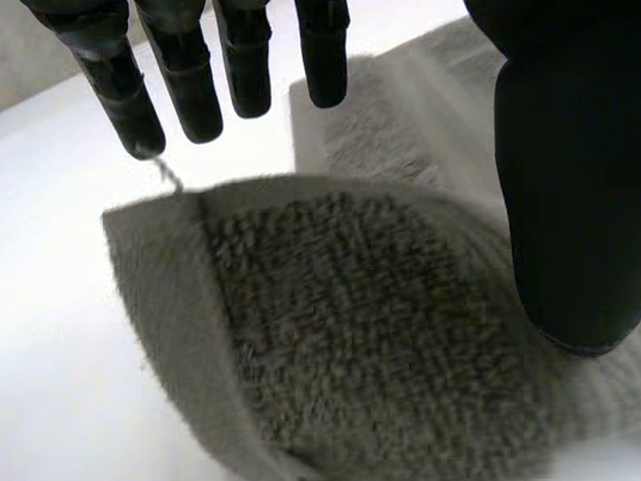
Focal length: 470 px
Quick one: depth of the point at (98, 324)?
31.2 centimeters.
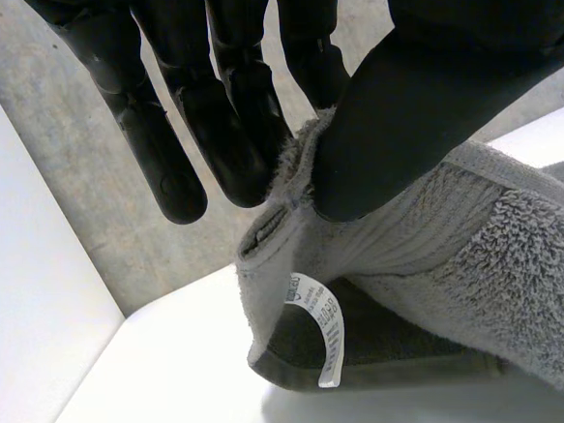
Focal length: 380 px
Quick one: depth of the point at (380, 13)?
68.0 centimeters.
